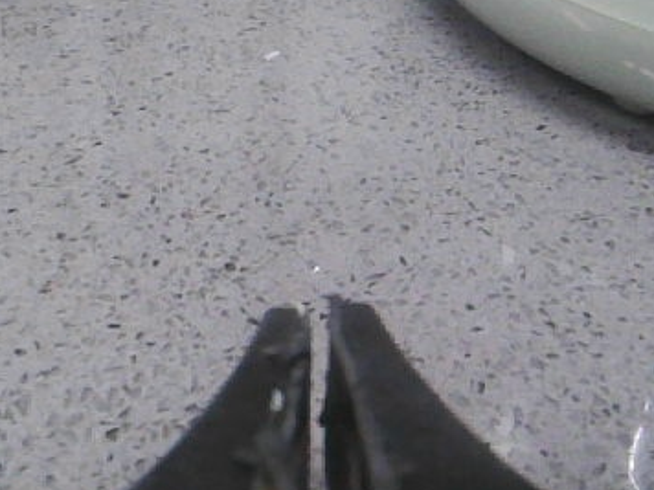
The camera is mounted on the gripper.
The spot at pixel (x=109, y=338) — depth? (Unit: m) 0.181
For this photo, is the spot at pixel (x=333, y=360) or the spot at pixel (x=597, y=48) closer to the camera? spot at pixel (x=333, y=360)
Estimate how far from the lens the spot at pixel (x=274, y=43) is. (Unit: m) 0.280
